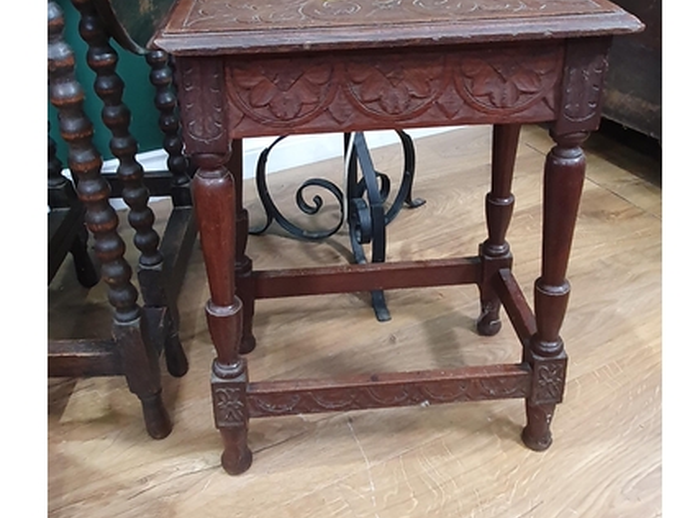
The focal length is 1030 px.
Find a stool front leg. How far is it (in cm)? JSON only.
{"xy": [554, 284], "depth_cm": 116.8}
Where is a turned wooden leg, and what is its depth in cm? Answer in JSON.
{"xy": [104, 227], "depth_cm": 116.8}
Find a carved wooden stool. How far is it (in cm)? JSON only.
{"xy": [390, 84], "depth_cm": 102.9}
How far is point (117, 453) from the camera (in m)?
1.281
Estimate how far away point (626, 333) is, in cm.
147.1
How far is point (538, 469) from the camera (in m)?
1.241
